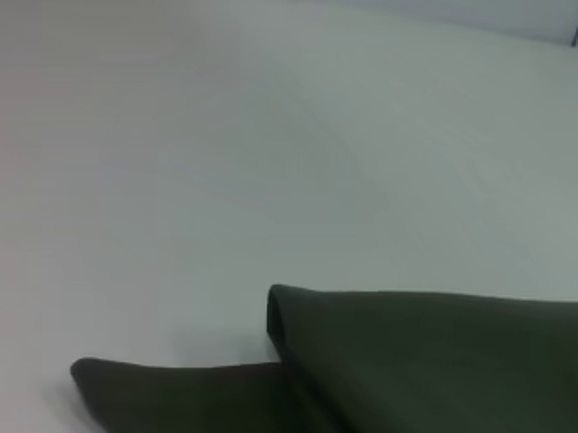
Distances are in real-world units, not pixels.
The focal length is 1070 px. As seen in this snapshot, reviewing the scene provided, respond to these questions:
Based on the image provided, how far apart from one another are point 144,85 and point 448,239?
22.8 centimetres

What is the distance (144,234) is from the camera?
1.478 ft

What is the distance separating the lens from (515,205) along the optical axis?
0.62m

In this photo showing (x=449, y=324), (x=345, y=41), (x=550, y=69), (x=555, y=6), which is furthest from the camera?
(x=555, y=6)

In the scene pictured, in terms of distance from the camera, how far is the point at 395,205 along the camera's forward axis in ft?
1.85

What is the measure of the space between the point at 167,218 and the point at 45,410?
0.553 ft

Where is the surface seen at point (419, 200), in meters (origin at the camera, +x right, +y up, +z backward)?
(0.071, 0.009, -0.581)

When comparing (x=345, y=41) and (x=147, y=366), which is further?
(x=345, y=41)

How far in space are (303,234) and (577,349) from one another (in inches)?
6.23

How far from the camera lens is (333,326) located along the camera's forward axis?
12.98 inches

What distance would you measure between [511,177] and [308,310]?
364mm

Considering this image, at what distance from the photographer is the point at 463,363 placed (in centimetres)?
33.2

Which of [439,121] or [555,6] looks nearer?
[439,121]

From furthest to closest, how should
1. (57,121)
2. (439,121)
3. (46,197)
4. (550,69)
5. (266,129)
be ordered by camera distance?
(550,69), (439,121), (266,129), (57,121), (46,197)

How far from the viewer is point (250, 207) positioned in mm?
510

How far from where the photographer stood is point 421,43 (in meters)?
1.04

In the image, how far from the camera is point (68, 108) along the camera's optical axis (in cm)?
58.4

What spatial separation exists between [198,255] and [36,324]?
97mm

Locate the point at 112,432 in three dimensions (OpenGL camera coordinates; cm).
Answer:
(-5.0, -6.1, -30.6)

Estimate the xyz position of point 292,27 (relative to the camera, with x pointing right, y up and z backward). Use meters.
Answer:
(0.003, 0.164, -0.945)

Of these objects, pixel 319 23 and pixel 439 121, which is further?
pixel 319 23

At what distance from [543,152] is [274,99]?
19.7 centimetres

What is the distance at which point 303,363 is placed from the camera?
328mm
